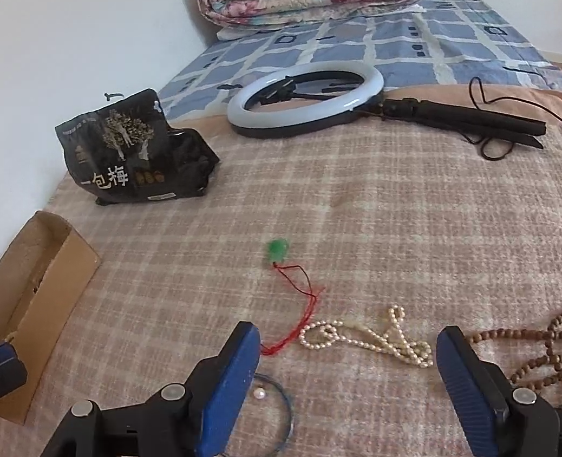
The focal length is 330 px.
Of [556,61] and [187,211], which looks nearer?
[187,211]

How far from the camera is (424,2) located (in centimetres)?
93.6

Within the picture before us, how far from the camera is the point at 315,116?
41.4 centimetres

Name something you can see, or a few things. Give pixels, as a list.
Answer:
- pearl necklace (369, 340)
- bangle (282, 416)
- red cord (286, 265)

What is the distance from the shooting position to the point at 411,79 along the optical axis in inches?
19.90

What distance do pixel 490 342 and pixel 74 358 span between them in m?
0.401

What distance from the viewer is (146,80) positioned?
2.765 ft

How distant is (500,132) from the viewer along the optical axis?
1.047ft

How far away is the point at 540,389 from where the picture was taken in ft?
0.499

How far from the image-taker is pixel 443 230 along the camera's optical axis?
268 mm

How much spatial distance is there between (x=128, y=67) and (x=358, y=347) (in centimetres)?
89.4

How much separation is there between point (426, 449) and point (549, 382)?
0.096 meters

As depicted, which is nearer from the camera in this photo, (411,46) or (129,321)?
(129,321)

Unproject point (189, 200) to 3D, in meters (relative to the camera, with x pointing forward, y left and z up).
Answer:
(0.410, 0.116, 0.035)

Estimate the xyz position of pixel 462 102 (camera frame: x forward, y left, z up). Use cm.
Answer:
(39.2, -24.6, 18.2)

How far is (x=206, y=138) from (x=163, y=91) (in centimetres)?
49.1

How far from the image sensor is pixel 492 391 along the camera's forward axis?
63 mm

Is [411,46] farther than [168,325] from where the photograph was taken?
Yes
